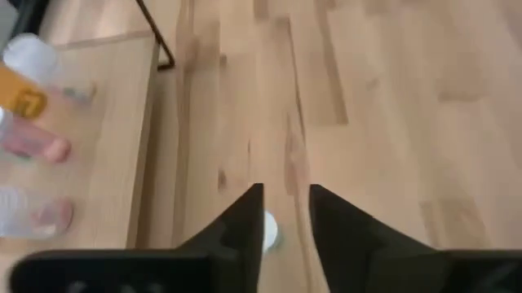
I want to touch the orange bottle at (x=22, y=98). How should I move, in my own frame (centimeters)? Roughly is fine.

24 centimeters left / 2 centimeters up / 15 centimeters forward

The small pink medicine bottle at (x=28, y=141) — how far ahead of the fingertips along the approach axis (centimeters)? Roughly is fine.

10 centimeters

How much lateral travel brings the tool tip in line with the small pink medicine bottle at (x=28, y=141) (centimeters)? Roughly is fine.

19 centimeters left

